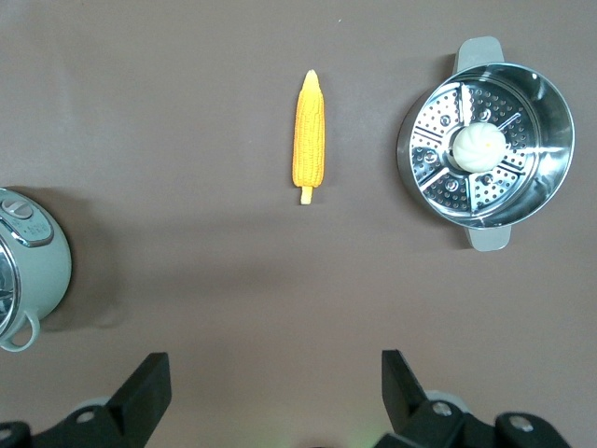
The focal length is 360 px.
1. Sideways adjustment for the corn? A rough figure will do.
Right: 29 mm
2. What's the end-effector-frame vertical offset between the gripper's line and the corn? A rough figure will do.
Up: 166 mm
3. Depth to the corn, please. A rough figure will do.
~553 mm
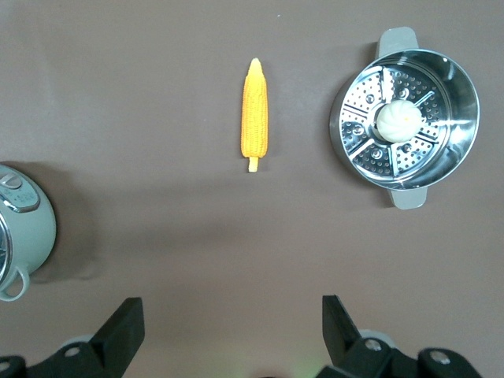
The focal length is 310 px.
4. Sideways adjustment for the corn? A rough figure will do.
Right: 16 mm
5. What's the end-effector-frame vertical offset between the gripper's line and the corn? A rough figure will do.
Up: 166 mm
6. Depth to the corn, please. A rough figure will do.
~550 mm
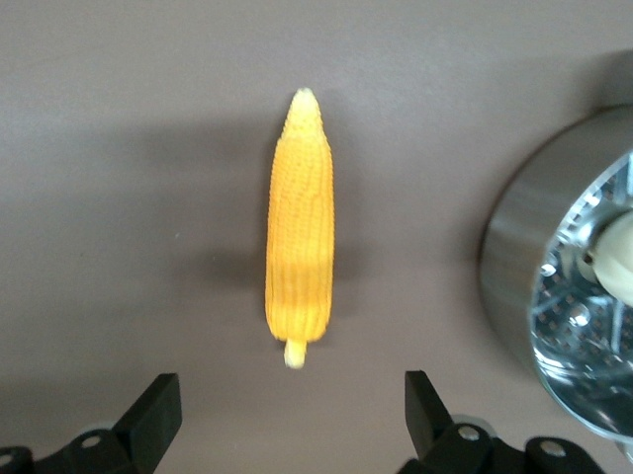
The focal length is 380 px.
7. What's the end-effector-frame vertical offset between the gripper's line and the corn? A rough figure will do.
Up: 41 mm
8. Depth to the corn, please. A rough figure will do.
~261 mm
